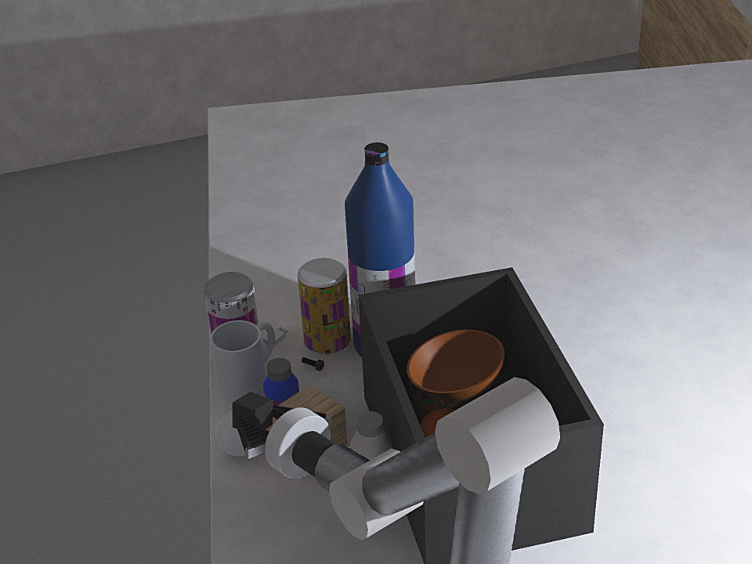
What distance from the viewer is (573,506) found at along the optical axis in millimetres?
1372

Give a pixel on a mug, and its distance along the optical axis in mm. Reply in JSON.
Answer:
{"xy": [243, 362], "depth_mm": 1566}

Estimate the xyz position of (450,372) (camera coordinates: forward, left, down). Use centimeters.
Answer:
(150.1, -9.2, 11.1)

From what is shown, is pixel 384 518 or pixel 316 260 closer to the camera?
pixel 384 518

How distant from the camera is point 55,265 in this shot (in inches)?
133.25

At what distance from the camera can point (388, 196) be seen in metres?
1.524

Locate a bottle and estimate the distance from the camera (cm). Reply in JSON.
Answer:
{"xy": [378, 232], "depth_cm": 153.7}

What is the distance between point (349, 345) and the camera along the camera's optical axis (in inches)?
66.88

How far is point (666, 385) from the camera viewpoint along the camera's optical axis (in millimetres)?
1606

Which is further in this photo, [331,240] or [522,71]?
[522,71]

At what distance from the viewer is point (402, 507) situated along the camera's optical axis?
119.4cm

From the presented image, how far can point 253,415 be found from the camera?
139.4 cm

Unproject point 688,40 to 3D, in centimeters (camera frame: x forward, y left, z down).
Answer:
(366.8, -93.9, -72.5)

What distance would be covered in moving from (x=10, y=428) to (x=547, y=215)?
151.8 cm

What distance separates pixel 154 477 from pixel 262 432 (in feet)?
4.666

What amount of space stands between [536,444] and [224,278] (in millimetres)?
755

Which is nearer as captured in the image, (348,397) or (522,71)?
(348,397)

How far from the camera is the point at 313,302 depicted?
1.629m

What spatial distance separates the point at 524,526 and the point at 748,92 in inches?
46.77
